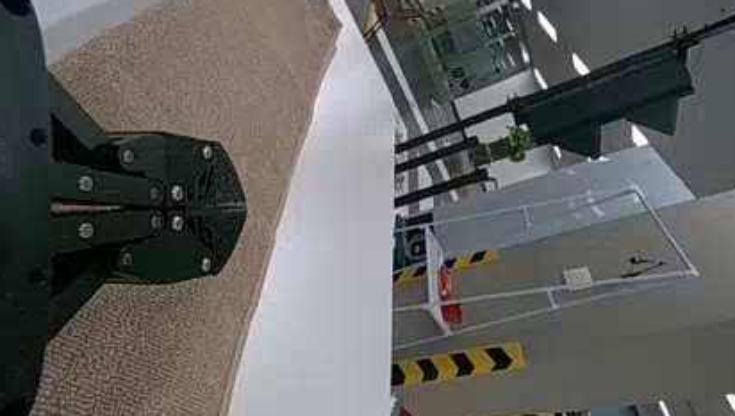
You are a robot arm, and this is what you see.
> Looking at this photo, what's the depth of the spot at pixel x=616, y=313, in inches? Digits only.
69.9
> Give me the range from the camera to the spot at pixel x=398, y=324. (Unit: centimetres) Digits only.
230.5
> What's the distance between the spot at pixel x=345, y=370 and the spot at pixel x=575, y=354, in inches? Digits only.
73.4
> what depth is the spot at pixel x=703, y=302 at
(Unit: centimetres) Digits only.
164.2
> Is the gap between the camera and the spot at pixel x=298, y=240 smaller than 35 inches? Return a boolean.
True
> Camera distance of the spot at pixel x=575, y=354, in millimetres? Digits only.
1820
